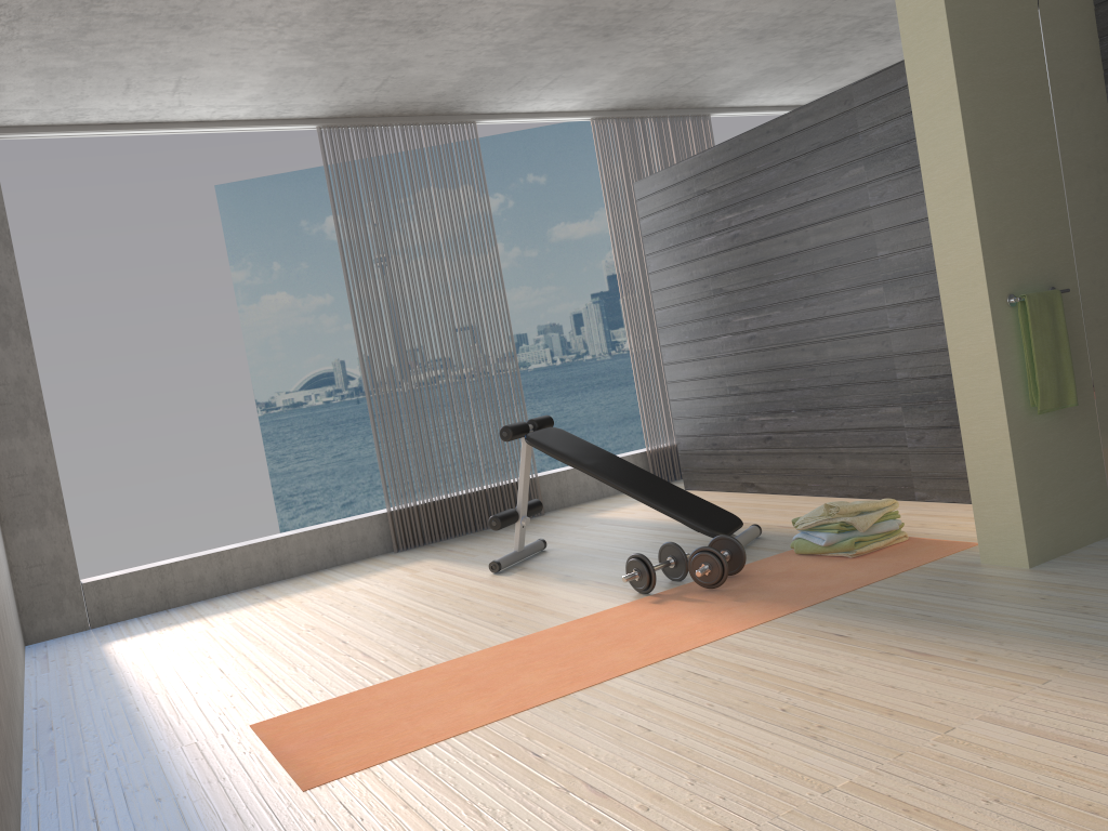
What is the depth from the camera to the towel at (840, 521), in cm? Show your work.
Edge pixels: (794, 527), (899, 516)
Real span across the line of sight ≈ 46.5 cm
Apparent span = √((899 − 794)² + (527 − 516)²) = 106 px
Focal length ≈ 960 px
Depth = focal length × real span / apparent span = 960 × 46.5 / 106 = 421.1 cm
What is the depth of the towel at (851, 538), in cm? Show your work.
Edge pixels: (791, 548), (907, 534)
Real span across the line of sight ≈ 50.8 cm
Apparent span = √((907 − 791)² + (548 − 534)²) = 117 px
Depth = focal length × real span / apparent span = 960 × 50.8 / 117 = 416.8 cm
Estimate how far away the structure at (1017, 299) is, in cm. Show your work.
Edge pixels: (1007, 301), (1070, 290)
Real span across the line of sight ≈ 23.2 cm
Apparent span = √((1070 − 1007)² + (301 − 290)²) = 64 px
Depth = focal length × real span / apparent span = 960 × 23.2 / 64 = 348.0 cm
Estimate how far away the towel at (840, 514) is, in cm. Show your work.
Edge pixels: (802, 515), (895, 512)
Real span across the line of sight ≈ 40.8 cm
Apparent span = √((895 − 802)² + (515 − 512)²) = 93 px
Depth = focal length × real span / apparent span = 960 × 40.8 / 93 = 421.2 cm
